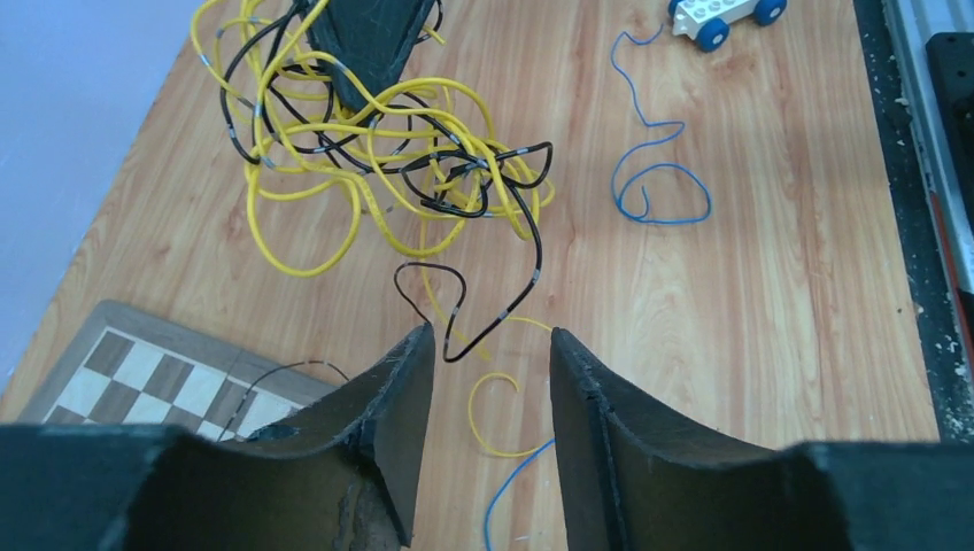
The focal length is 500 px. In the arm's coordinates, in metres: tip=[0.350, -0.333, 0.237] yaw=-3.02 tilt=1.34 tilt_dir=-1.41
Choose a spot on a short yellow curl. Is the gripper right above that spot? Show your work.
Short yellow curl: pixel (473, 408)
Where the gripper would land: (544, 439)
Error right in the picture ≈ -0.051 m
Error up in the picture ≈ 0.022 m
Picture right, in the arm's axes = (cos(yaw), sin(yaw)) = (cos(-3.02), sin(-3.02)) = (-0.993, -0.121)
Picture up, in the arm's axes = (-sin(yaw), cos(yaw)) = (0.121, -0.993)
Move = error right * picture right + error up * picture up = -0.051 * (-0.993, -0.121) + 0.022 * (0.121, -0.993) = (0.053, -0.016) m
Target = tip + move = (0.350, -0.333) + (0.053, -0.016) = (0.403, -0.349) m
Distance to move = sqrt(0.053^2 + (-0.016)^2) = 0.055 m
Lined up (within 0.02 m)? 0.055 >= 0.02, so no
